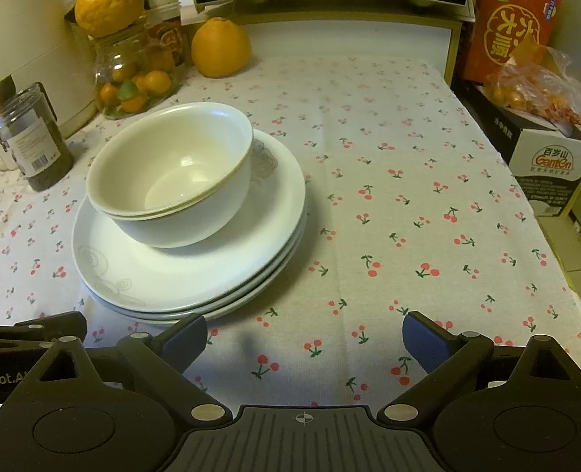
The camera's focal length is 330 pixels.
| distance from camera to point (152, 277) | 8 inches |
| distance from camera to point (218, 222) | 8 inches |
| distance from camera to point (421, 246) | 9 inches |
